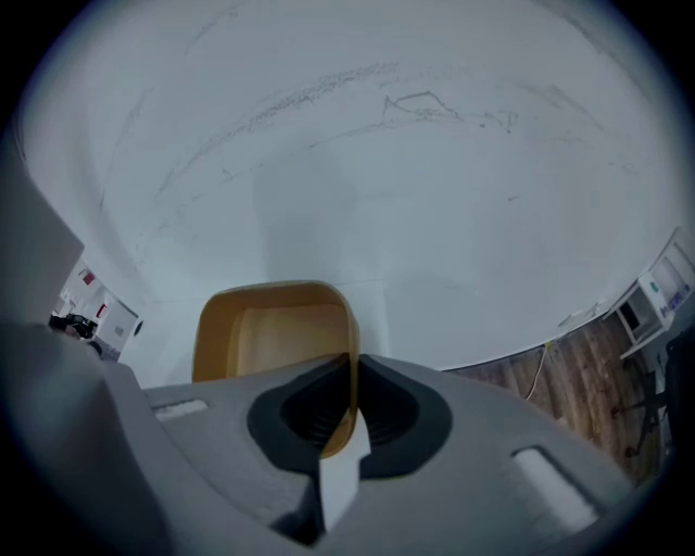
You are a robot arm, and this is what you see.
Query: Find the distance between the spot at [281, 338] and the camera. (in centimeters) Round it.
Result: 14 cm
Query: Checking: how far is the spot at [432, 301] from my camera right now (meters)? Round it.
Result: 0.25 m
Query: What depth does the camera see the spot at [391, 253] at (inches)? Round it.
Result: 7 in
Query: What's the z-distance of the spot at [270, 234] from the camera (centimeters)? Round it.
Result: 18 cm
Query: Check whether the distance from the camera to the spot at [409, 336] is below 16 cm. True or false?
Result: false
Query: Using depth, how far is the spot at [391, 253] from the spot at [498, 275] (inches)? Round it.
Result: 7 in
